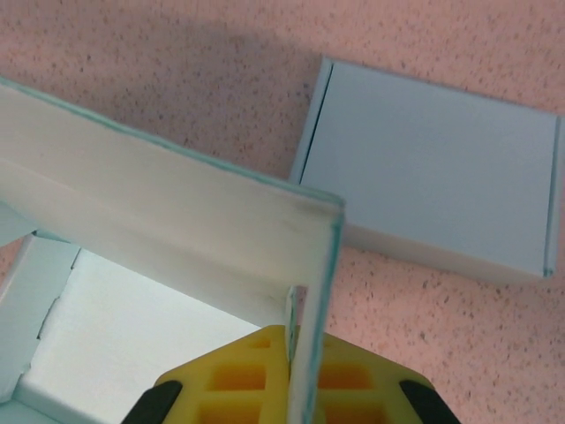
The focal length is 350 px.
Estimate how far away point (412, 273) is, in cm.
22.5
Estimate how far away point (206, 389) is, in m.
0.061
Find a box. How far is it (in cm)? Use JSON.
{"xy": [446, 174], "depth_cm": 19.8}
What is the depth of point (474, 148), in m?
0.202
